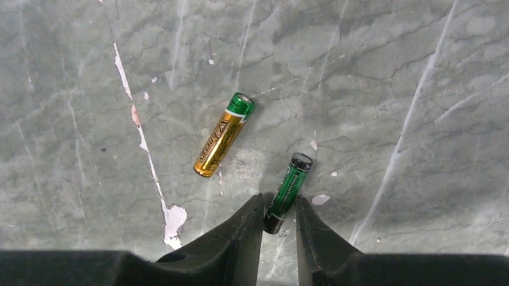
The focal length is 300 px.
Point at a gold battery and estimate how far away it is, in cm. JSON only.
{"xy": [240, 107], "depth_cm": 12.7}
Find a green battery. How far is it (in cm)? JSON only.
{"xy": [302, 162], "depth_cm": 13.5}
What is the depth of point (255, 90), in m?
0.134
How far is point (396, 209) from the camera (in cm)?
14.8
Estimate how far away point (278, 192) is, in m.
0.148
